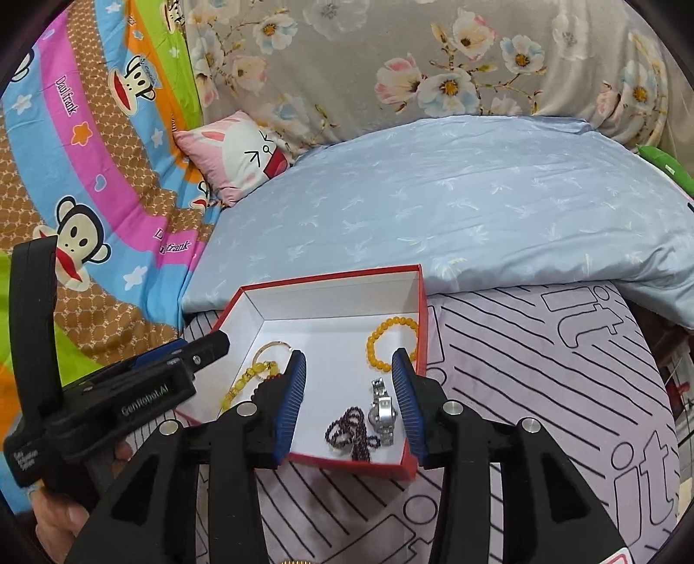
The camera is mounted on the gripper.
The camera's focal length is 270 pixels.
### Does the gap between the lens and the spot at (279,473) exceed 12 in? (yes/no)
no

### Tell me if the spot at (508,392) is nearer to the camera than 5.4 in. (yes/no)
no

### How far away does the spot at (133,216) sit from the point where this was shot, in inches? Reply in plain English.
The distance from the camera to the spot at (133,216) is 19.2 in.

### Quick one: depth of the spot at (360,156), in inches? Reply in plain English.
The range from the camera to the spot at (360,156) is 29.3 in.

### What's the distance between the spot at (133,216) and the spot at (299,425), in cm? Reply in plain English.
The spot at (299,425) lies at a distance from the spot at (133,216) of about 63.0 cm.

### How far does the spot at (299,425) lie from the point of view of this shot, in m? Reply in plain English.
From the lens, the spot at (299,425) is about 0.230 m away.

